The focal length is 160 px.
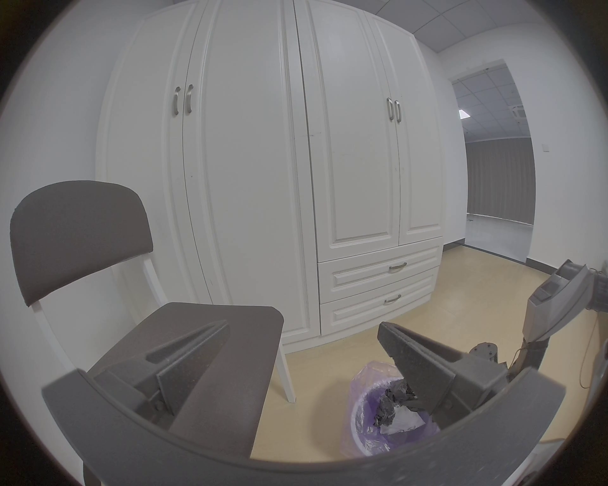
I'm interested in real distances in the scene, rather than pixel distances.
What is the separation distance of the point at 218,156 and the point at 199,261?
0.336 meters

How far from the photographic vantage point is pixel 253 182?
47.1 cm

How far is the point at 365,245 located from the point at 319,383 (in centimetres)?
58.3

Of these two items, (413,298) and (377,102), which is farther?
(413,298)

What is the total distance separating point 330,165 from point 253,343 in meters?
0.546

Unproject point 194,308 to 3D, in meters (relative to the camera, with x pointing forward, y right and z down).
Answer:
(0.357, -0.279, 0.168)

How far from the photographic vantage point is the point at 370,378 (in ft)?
1.080

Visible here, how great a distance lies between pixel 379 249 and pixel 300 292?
1.213 feet

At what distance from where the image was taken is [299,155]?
486mm

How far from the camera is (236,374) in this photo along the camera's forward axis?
0.630 ft

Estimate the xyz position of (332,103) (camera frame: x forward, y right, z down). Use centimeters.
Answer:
(46.5, 10.5, -49.1)

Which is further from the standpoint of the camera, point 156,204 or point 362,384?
point 156,204

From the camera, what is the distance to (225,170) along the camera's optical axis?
0.440 metres

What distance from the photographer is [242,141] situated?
430 millimetres

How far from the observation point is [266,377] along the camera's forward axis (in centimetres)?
19.9

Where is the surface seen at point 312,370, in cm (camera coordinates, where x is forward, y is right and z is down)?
(58.3, 3.7, 53.9)

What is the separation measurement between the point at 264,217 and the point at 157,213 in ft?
1.154

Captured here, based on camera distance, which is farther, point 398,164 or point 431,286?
point 431,286

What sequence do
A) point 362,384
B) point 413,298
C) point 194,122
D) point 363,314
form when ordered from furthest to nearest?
point 413,298 → point 363,314 → point 194,122 → point 362,384

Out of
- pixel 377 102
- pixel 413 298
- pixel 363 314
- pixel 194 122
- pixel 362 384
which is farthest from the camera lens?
pixel 413 298

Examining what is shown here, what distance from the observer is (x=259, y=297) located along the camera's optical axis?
1.854 ft

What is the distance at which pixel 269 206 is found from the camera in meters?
0.501

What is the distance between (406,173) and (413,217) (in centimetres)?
20.4
